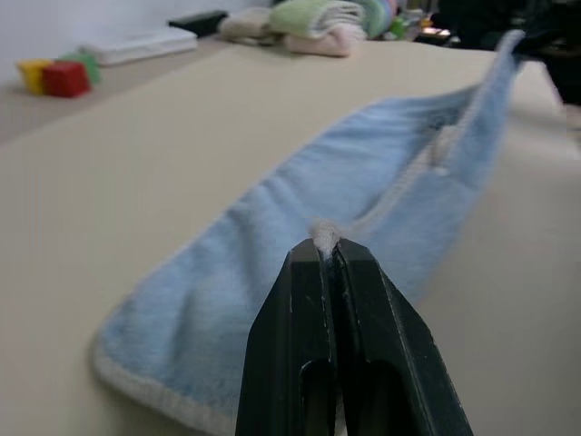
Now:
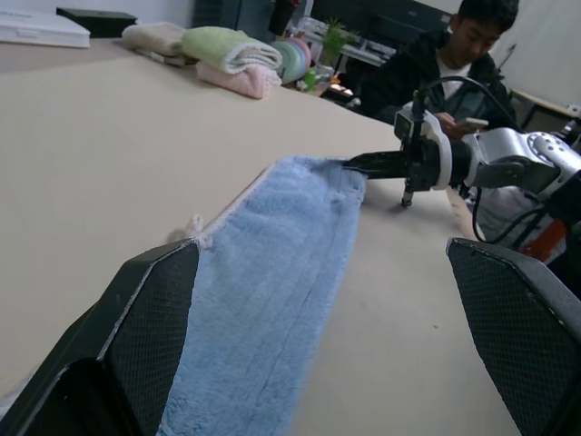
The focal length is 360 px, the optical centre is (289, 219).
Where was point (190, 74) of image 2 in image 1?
[280, 49]
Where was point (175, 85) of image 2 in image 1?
[270, 62]
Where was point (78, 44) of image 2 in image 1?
[189, 47]
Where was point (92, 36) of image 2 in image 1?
[198, 38]
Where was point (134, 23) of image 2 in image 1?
[228, 16]
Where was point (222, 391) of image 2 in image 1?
hidden
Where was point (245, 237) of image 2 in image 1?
[347, 168]
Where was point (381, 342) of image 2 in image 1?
[478, 237]
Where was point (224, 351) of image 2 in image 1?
hidden
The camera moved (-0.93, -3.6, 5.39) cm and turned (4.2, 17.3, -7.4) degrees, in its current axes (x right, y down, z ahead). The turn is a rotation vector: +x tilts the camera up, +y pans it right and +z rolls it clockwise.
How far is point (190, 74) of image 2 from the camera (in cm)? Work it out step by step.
Same point in image 1: (280, 49)
Lens distortion: small
Without the rotation = (280, 49) rotated by (-4.2, -17.3, 7.4) degrees = (191, 67)
Shift in y = 67 - 74 = -7 px, too small to triangulate
Depth ~ 65.2 cm
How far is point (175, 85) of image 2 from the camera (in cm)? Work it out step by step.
Same point in image 1: (270, 62)
Lens distortion: small
Without the rotation = (270, 62) rotated by (-4.2, -17.3, 7.4) degrees = (178, 77)
Shift in y = 77 - 85 = -8 px, too small to triangulate
Depth ~ 57.9 cm
